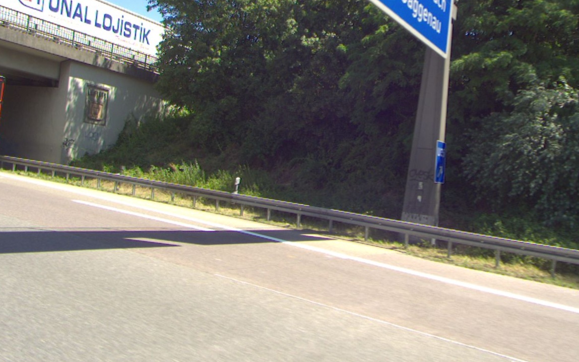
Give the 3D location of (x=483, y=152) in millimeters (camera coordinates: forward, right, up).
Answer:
(16106, 6516, 921)

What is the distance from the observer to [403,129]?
19925 mm

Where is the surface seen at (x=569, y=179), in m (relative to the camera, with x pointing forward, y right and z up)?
(14.78, 8.79, 0.06)

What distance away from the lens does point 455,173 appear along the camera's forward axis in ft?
59.3

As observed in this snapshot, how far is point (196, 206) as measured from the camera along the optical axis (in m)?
20.2

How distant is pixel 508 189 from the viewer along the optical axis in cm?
1581

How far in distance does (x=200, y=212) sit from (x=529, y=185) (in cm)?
1139

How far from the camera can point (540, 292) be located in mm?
9182

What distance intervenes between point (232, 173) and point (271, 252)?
45.5 ft

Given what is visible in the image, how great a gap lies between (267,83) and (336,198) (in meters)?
9.60

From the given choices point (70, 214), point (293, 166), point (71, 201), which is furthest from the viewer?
point (293, 166)

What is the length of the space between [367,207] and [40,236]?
11374mm

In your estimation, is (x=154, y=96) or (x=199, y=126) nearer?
(x=199, y=126)

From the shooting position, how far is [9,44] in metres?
27.1

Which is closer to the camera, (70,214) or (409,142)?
(70,214)

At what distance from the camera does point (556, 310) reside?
7.62 meters

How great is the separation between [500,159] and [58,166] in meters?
20.8

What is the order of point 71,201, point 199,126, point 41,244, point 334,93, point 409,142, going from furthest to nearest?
point 199,126 > point 334,93 > point 409,142 > point 71,201 > point 41,244

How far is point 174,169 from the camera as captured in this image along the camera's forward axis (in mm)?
24551

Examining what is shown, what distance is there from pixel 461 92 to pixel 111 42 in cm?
2417

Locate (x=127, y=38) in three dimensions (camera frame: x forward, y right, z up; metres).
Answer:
(35.24, -10.85, 9.30)

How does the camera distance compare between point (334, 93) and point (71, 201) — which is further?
point (334, 93)

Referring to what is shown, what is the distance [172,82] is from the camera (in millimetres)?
28791
